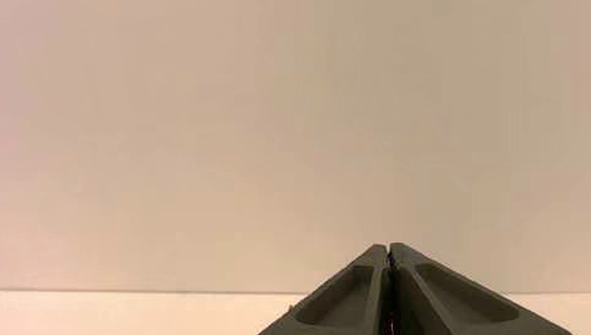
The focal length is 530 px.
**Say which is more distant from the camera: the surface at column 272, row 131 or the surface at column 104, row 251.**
The surface at column 104, row 251

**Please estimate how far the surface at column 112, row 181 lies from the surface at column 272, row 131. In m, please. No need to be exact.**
0.22 m

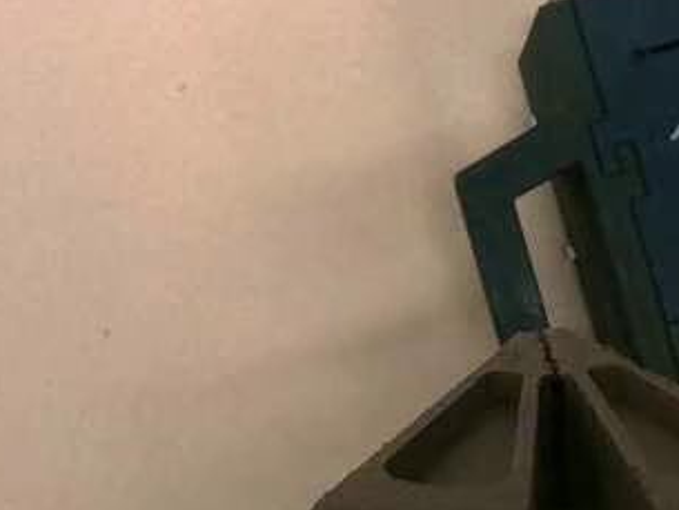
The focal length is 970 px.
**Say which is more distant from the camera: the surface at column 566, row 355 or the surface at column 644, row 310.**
The surface at column 644, row 310

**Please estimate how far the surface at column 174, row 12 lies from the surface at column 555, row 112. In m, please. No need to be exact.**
0.16 m

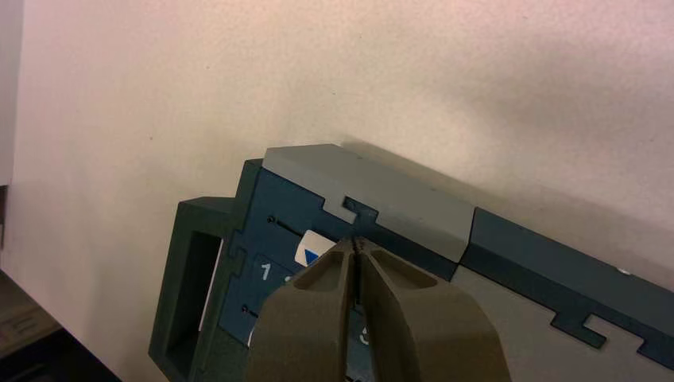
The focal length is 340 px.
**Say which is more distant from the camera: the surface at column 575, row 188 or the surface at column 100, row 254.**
The surface at column 100, row 254

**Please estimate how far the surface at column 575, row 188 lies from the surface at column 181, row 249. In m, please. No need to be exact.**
0.23 m

